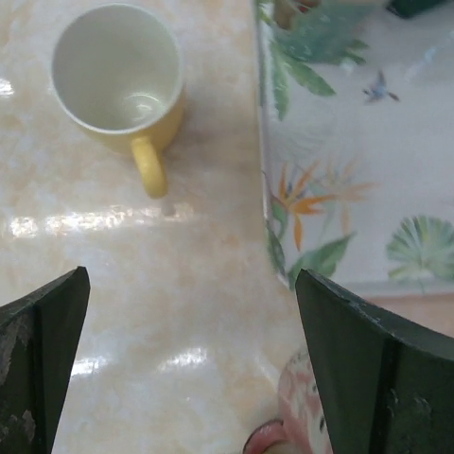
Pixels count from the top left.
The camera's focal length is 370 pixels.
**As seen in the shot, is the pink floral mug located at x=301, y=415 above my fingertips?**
No.

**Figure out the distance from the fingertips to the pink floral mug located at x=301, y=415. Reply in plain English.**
Distance from the fingertips to the pink floral mug located at x=301, y=415: 16 centimeters.

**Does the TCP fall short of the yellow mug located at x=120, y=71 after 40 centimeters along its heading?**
no

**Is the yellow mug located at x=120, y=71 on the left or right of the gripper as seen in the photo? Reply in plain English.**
The side of the gripper that the yellow mug located at x=120, y=71 is on is the left.

